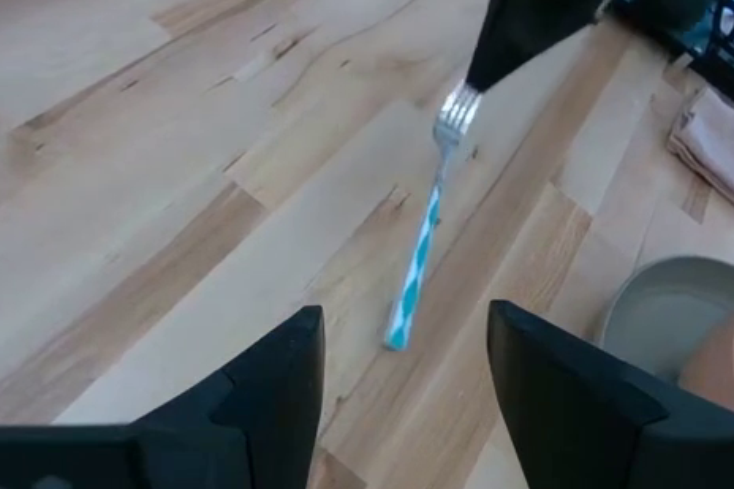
**Moving forward 25 cm along where it's aimed, does the hand stay short of the blue-handled utensil at 418,261?
A) No
B) Yes**
A)

**Should you shift left or right to be lined up with the blue-handled utensil at 418,261?
A) right
B) left**
A)

